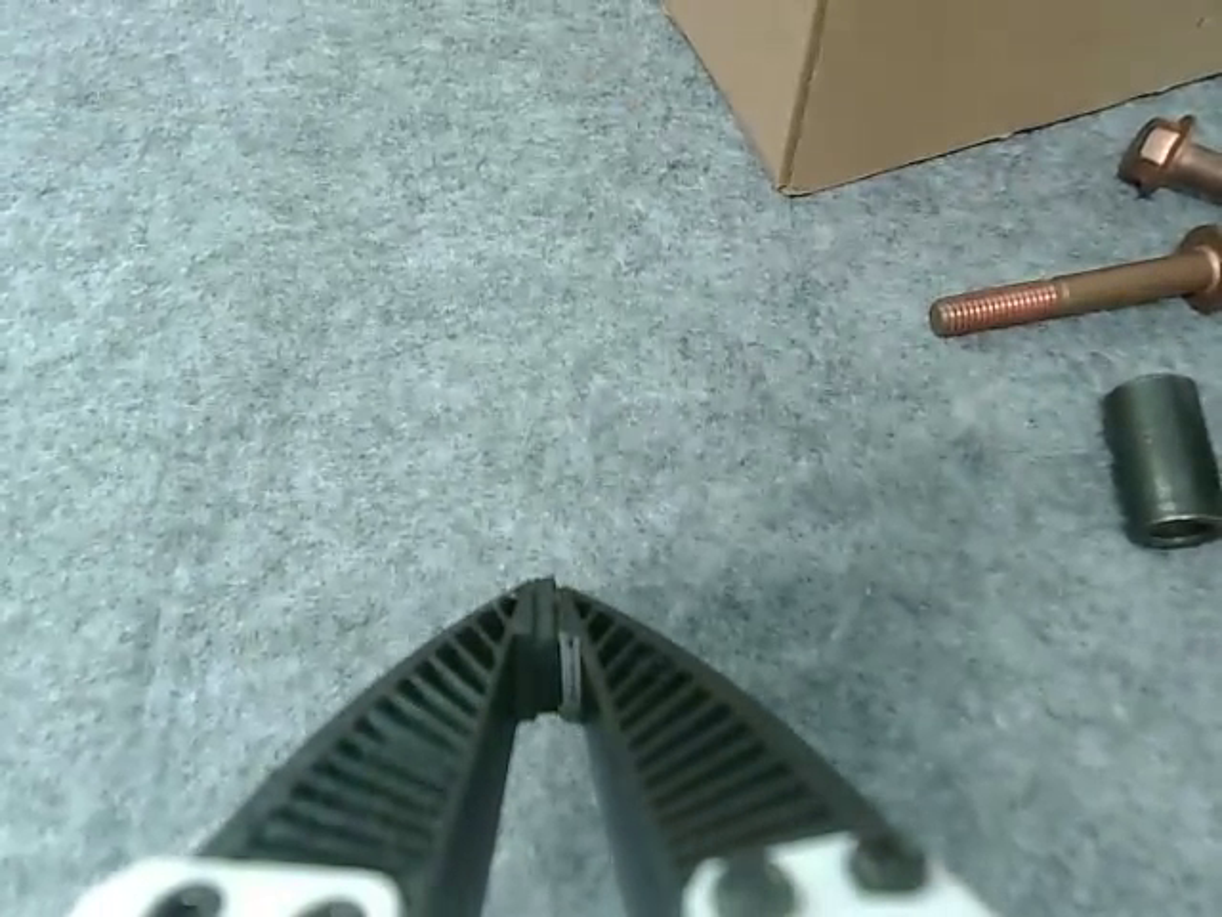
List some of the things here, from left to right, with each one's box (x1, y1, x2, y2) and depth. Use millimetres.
brown cardboard box: [666, 0, 1222, 195], 206 mm
copper bolt: [930, 225, 1222, 338], 205 mm
black metal cylinder: [1104, 374, 1222, 548], 179 mm
copper bolt: [1119, 117, 1222, 203], 220 mm

